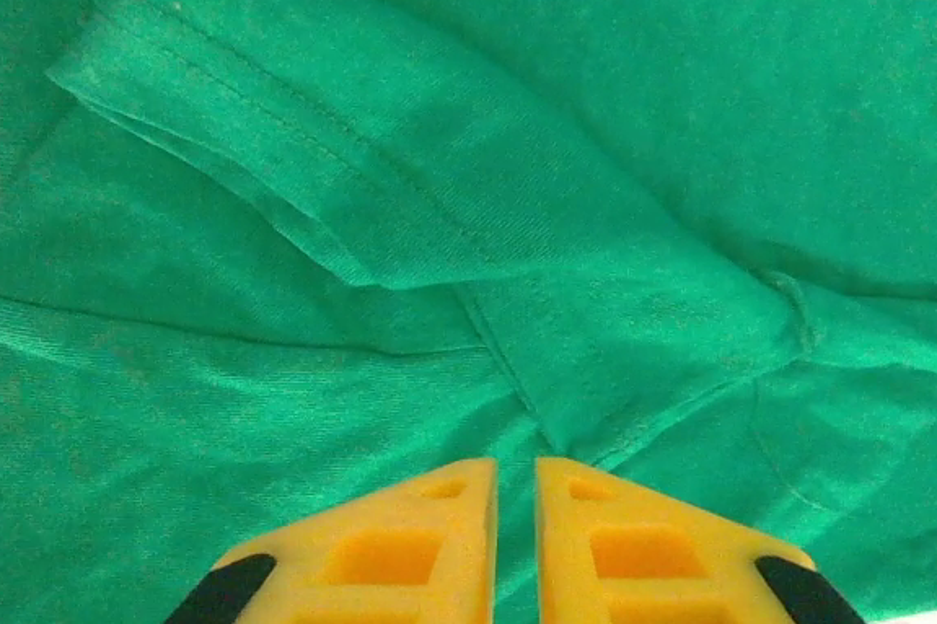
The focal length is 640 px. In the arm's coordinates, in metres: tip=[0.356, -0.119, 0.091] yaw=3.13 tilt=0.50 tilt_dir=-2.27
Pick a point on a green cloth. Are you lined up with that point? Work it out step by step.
Green cloth: at (406, 170)
Where the gripper would land: (427, 383)
Offset right in the picture ≈ -0.006 m
Offset up in the picture ≈ 0.051 m
Picture right, in the arm's axes = (cos(yaw), sin(yaw)) = (cos(3.13), sin(3.13)) = (-1.000, 0.012)
Picture up, in the arm's axes = (-sin(yaw), cos(yaw)) = (-0.012, -1.000)
Move = offset right * picture right + offset up * picture up = -0.006 * (-1.000, 0.012) + 0.051 * (-0.012, -1.000) = (0.005, -0.051) m
Target = tip + move = (0.356, -0.119) + (0.005, -0.051) = (0.361, -0.170) m
Length of the move = sqrt(0.005^2 + (-0.051)^2) = 0.051 m
Lined up (within 0.02 m)? 0.051 >= 0.02, so no
